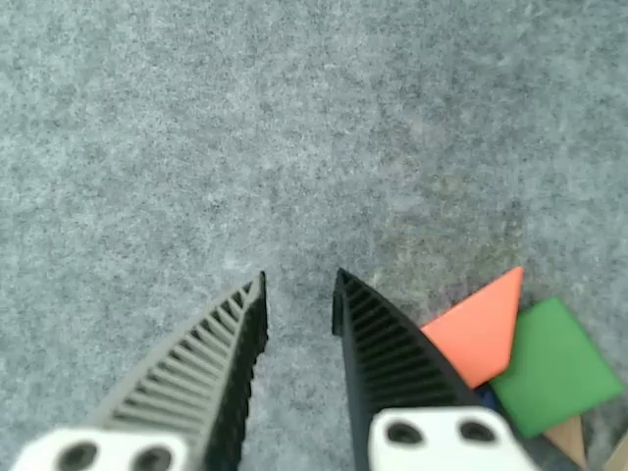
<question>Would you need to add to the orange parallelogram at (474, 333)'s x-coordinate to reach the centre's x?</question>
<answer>no</answer>
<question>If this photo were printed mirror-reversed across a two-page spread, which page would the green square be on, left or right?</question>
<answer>left</answer>
